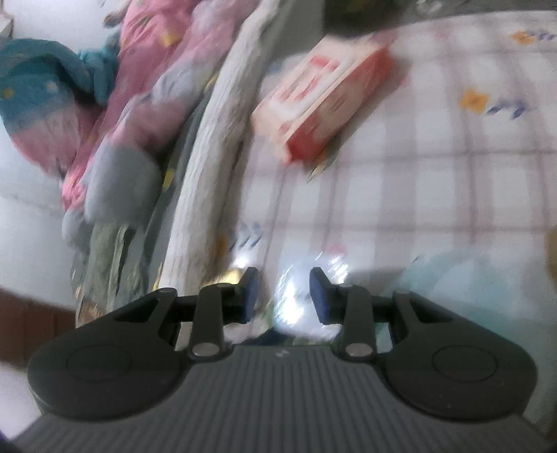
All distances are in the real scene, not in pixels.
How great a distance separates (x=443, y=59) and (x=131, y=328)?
33.7 cm

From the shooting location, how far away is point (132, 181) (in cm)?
44.6

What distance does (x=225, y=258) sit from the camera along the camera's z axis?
330 millimetres

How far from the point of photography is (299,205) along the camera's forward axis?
11.12 inches

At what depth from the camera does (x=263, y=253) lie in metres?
0.294

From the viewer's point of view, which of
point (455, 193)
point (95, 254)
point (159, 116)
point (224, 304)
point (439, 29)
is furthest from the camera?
point (95, 254)

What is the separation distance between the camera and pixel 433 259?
0.175 m

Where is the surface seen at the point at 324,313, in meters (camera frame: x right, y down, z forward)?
(0.016, 0.036, 0.093)

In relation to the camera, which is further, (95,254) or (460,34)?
(95,254)

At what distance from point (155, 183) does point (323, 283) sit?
1.635ft

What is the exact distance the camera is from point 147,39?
2.756ft

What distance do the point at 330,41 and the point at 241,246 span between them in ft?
0.931

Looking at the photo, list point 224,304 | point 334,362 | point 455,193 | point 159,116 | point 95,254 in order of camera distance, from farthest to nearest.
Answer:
point 95,254 → point 159,116 → point 455,193 → point 224,304 → point 334,362

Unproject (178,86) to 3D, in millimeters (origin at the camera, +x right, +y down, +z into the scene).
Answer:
(-237, -297, 495)

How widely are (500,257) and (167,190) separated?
0.513 metres

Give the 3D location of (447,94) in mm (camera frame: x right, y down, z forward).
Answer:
(164, -123, 198)

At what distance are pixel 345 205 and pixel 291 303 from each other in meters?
0.112

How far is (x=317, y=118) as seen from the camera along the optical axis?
0.817ft

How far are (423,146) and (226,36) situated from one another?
63.4cm

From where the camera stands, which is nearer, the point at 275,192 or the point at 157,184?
the point at 275,192

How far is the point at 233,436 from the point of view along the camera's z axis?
32 millimetres

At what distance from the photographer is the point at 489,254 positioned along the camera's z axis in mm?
148

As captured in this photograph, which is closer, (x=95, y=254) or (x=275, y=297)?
(x=275, y=297)
